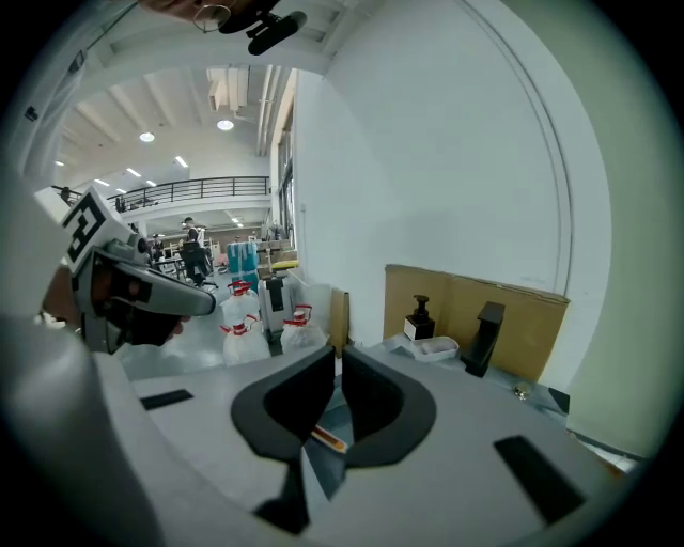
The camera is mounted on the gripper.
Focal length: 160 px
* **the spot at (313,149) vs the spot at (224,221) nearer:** the spot at (313,149)
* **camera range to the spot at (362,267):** 0.87 m
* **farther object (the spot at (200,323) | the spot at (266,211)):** the spot at (266,211)
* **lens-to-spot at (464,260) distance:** 0.40 m
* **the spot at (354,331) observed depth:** 1.04 m
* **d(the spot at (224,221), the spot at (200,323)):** 4.84 m
